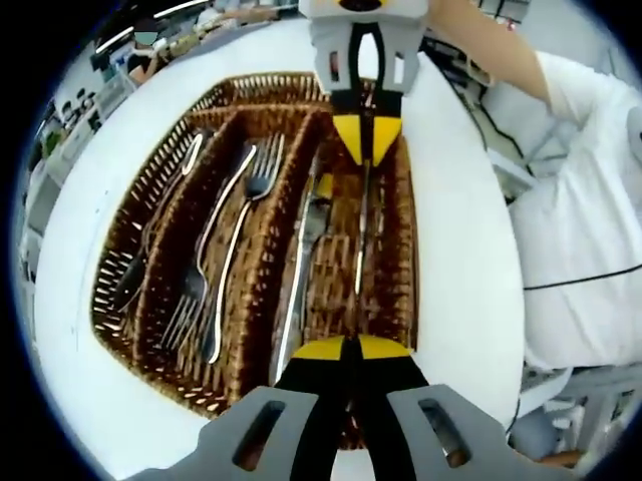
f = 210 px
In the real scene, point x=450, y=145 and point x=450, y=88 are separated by 28.2 centimeters, point to point.
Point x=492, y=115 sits 172.2 centimeters from the camera.
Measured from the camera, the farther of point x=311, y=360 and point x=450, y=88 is point x=450, y=88.
